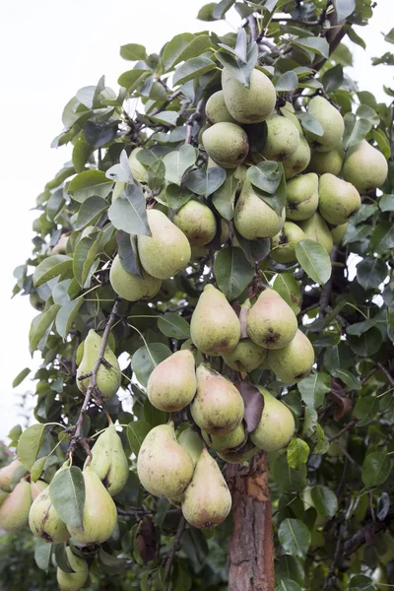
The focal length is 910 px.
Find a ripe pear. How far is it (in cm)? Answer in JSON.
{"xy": [164, 463], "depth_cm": 113.3}
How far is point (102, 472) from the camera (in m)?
1.22
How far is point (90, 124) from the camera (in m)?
1.47
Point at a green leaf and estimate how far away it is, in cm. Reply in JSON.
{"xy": [68, 495], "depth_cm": 111.9}
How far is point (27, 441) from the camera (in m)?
1.31
